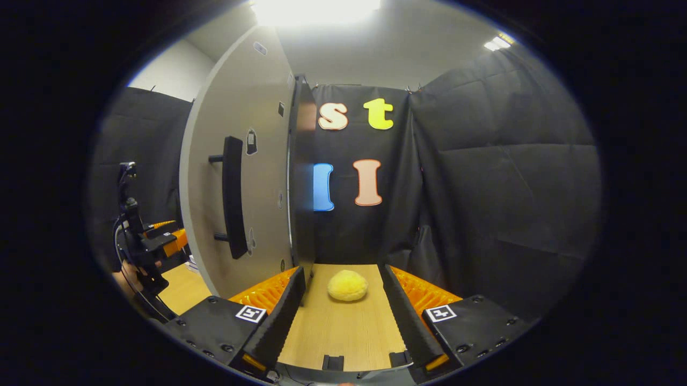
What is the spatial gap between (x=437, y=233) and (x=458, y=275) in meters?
0.291

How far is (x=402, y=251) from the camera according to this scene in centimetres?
99.6

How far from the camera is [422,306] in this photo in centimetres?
7.4

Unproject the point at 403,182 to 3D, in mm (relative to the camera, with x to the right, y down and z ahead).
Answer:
(356, -99, 999)

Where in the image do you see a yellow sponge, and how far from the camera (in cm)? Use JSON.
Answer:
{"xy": [347, 285], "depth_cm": 56.6}

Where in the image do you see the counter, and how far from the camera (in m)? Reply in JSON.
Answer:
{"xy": [344, 327], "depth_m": 0.399}

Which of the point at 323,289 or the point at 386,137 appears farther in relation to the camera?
the point at 386,137

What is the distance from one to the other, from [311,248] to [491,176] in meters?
0.802

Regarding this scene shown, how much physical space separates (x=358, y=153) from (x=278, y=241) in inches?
31.58

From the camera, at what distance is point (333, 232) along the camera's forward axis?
1.033 meters

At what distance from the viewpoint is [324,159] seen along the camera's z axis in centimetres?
101.6

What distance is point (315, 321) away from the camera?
42.7 centimetres

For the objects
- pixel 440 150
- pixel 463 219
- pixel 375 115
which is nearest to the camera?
pixel 463 219

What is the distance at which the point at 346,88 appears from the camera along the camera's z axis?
39.50 inches

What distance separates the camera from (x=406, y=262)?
3.157 ft

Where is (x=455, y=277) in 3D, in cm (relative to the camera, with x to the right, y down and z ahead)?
(51.9, 42.7, 59.5)

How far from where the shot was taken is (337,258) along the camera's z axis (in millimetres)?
1040

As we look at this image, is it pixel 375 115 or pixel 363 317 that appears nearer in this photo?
pixel 363 317

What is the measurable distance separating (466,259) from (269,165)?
80.9 centimetres
